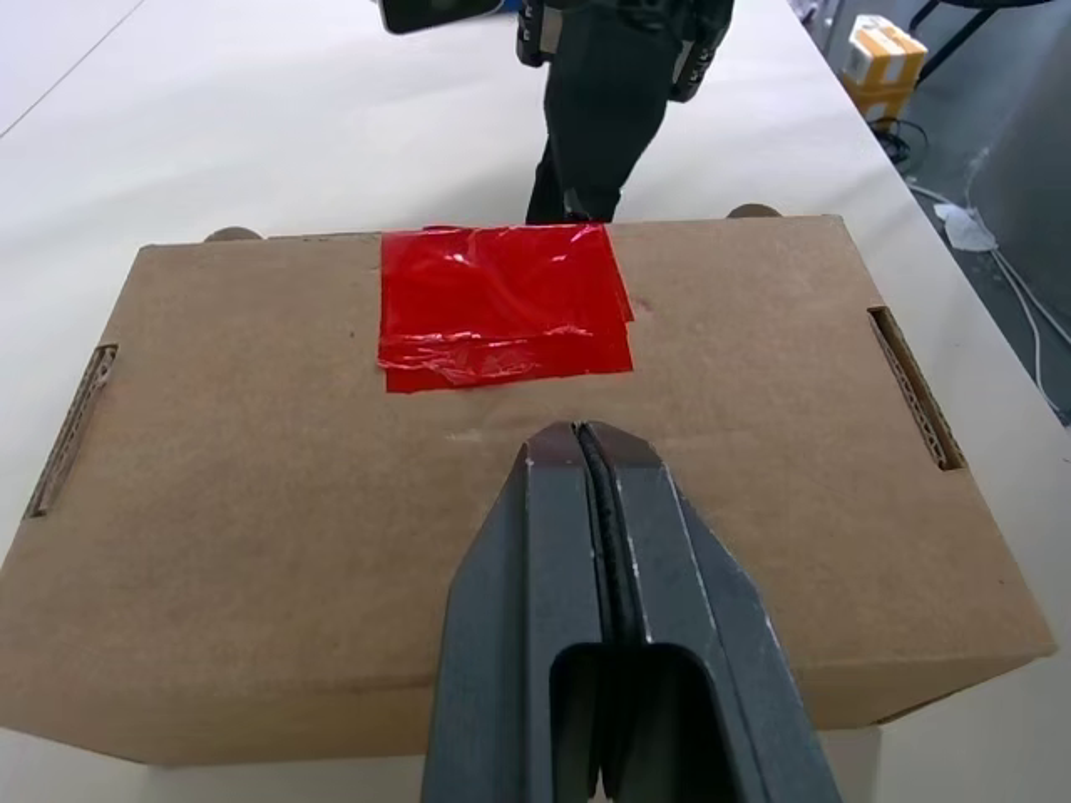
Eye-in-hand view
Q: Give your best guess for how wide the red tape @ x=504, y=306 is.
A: My estimate is 4.7cm.
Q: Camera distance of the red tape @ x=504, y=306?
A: Approximately 12.3cm.
